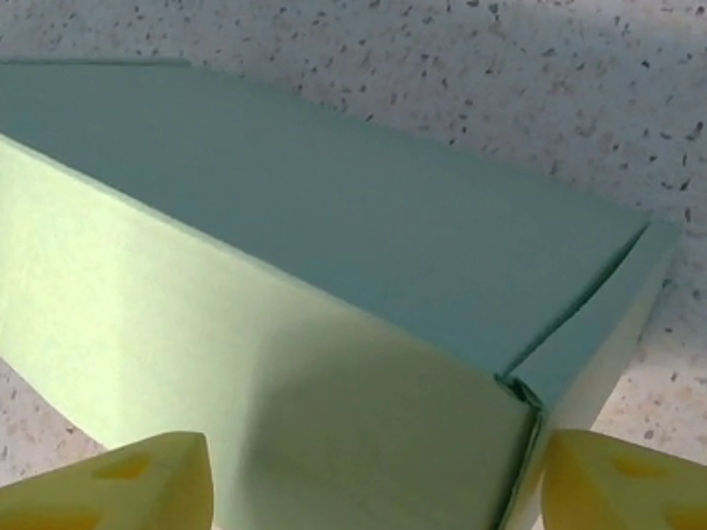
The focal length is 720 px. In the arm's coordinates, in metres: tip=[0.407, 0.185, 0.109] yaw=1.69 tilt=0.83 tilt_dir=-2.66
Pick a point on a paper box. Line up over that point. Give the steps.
Paper box: at (196, 249)
Where the gripper would land: (374, 468)
Offset right in the image ~ -0.023 m
Offset up in the image ~ 0.030 m
Image right, in the arm's axes = (cos(yaw), sin(yaw)) = (cos(1.69), sin(1.69)) = (-0.119, 0.993)
Image up, in the arm's axes = (-sin(yaw), cos(yaw)) = (-0.993, -0.119)
Move = offset right * image right + offset up * image up = -0.023 * (-0.119, 0.993) + 0.030 * (-0.993, -0.119) = (-0.027, -0.026) m
Target = tip + move = (0.407, 0.185) + (-0.027, -0.026) = (0.380, 0.159) m
Distance to move = sqrt((-0.027)**2 + (-0.026)**2) = 0.037 m
Lined up already (within 0.02 m)? 0.037 >= 0.02, so no
